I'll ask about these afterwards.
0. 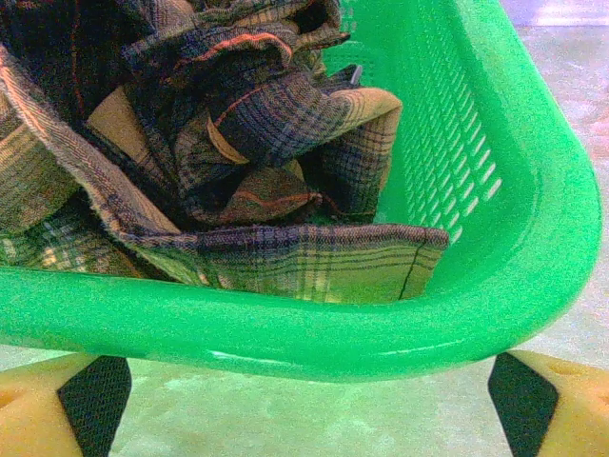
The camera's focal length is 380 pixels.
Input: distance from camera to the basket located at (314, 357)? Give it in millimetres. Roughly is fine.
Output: 72 mm
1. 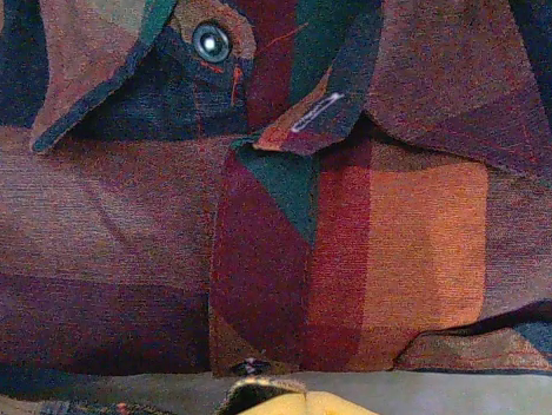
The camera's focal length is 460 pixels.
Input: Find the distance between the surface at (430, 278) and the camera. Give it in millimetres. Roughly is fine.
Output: 133 mm
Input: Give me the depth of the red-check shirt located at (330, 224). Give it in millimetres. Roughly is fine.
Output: 135 mm
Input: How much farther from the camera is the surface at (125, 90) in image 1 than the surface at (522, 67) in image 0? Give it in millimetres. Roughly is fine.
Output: 22 mm
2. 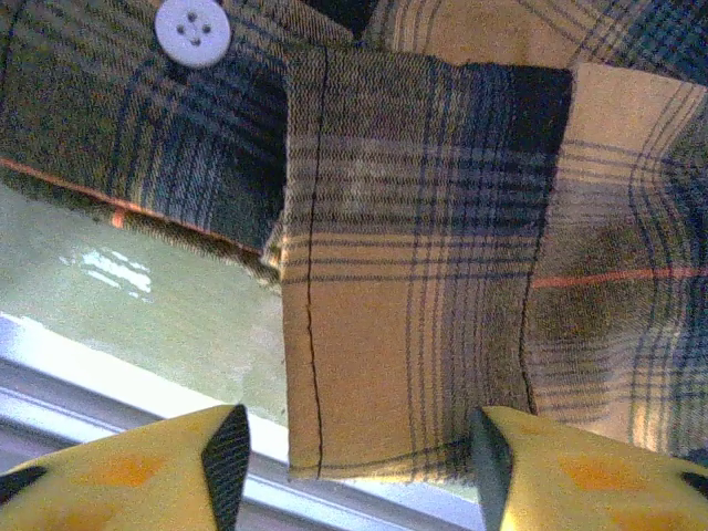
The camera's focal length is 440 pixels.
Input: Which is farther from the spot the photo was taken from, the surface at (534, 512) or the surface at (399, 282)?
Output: The surface at (399, 282)
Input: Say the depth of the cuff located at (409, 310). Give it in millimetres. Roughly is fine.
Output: 90 mm
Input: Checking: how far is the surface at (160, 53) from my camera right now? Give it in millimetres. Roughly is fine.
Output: 75 mm
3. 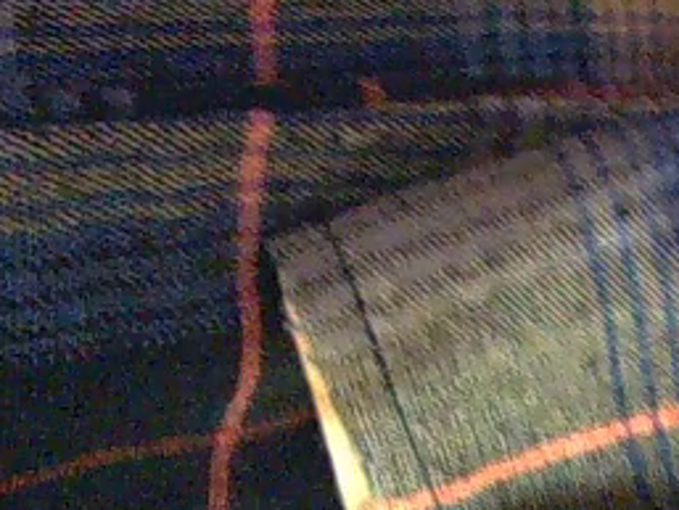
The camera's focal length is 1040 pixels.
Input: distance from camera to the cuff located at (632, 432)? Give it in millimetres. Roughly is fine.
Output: 99 mm
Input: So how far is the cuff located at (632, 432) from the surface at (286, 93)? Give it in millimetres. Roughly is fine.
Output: 46 mm
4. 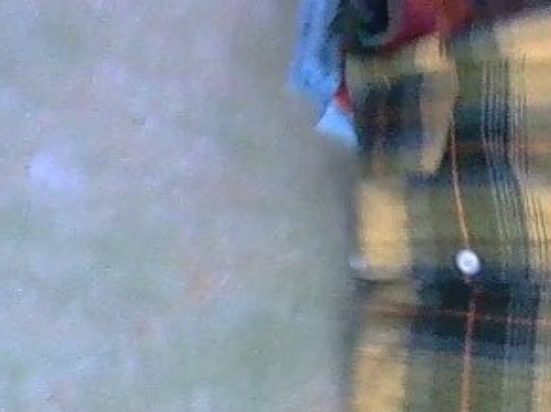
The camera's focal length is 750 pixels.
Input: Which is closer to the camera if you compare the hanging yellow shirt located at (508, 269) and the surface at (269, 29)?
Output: The hanging yellow shirt located at (508, 269)
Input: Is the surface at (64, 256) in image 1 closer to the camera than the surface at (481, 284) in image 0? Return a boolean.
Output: False
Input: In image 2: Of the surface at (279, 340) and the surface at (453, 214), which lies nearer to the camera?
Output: The surface at (453, 214)
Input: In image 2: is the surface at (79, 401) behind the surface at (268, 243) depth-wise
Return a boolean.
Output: True
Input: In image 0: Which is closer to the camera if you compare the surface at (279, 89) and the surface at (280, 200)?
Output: The surface at (279, 89)
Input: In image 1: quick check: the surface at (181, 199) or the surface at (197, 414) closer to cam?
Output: The surface at (181, 199)
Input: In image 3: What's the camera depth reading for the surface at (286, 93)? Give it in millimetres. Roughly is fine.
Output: 97 mm
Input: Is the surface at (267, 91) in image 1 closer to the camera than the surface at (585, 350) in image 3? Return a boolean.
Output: False
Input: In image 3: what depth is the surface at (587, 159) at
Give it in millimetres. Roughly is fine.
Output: 96 mm
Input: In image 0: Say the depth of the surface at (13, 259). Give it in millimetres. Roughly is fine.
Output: 127 mm
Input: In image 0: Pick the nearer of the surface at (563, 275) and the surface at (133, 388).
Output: The surface at (563, 275)
